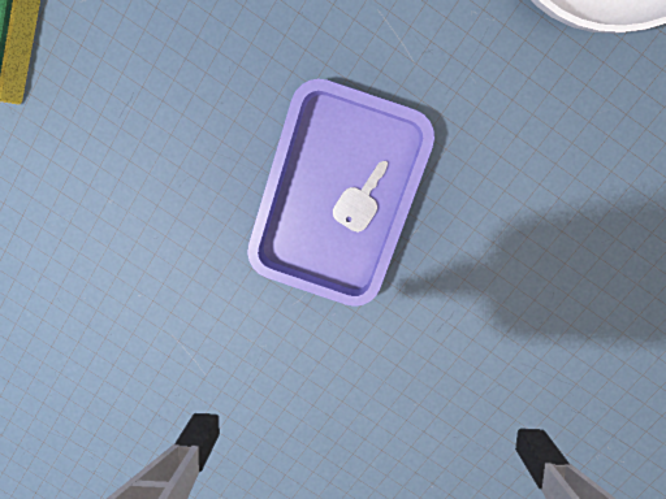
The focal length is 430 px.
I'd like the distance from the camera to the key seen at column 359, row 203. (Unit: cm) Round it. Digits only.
28

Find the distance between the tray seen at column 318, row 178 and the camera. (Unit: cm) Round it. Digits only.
28

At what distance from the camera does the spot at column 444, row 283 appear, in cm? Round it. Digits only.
29

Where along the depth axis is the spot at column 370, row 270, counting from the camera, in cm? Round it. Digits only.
29

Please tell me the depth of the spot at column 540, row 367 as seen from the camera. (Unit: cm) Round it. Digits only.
30

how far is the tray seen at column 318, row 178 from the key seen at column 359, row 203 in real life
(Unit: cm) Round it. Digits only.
3

